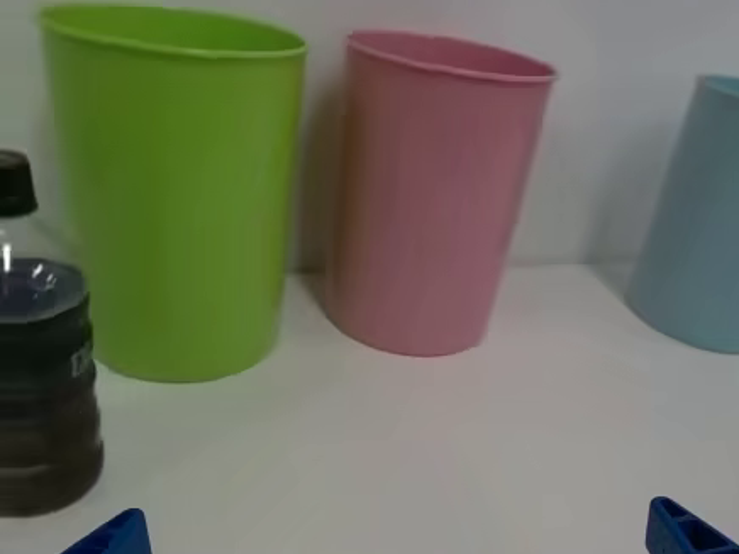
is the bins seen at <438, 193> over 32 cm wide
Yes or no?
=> no
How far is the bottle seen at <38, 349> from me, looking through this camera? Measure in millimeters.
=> roughly 299 mm
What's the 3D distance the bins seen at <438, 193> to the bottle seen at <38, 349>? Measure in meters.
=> roughly 0.281 m
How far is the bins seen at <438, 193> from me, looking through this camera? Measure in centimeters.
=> roughly 47.6 cm
